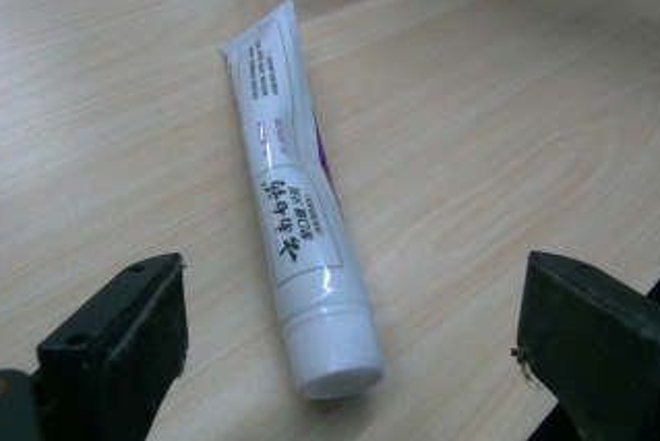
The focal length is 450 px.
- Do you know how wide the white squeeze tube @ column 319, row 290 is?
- approximately 2.8 cm
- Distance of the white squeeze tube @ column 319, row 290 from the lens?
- approximately 13.4 cm
